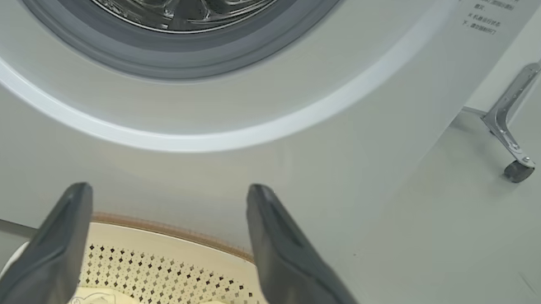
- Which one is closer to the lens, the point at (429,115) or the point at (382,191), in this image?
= point at (429,115)
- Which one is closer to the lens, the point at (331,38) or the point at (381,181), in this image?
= point at (331,38)
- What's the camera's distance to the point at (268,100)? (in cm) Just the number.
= 40.8
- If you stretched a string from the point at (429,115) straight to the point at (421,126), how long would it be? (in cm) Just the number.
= 1.2
